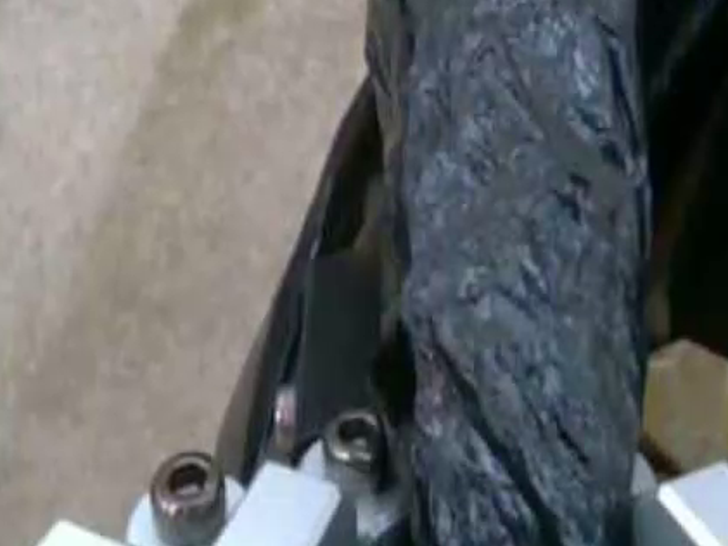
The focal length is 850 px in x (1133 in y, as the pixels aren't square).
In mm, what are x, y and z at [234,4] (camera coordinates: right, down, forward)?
(-84, -131, 541)

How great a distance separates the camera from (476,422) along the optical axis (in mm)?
94

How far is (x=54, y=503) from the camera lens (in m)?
0.424

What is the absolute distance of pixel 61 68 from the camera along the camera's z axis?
1.697ft

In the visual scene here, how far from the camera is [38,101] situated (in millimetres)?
508

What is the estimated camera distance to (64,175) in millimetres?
491

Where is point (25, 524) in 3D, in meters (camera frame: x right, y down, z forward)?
(-0.168, 0.093, 0.420)

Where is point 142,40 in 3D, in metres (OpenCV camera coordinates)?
(-0.140, -0.111, 0.528)

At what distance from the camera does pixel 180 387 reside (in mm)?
448

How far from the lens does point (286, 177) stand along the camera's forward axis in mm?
497

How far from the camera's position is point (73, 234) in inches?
18.81

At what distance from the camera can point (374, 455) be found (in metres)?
0.102

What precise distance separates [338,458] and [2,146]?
1.486 ft
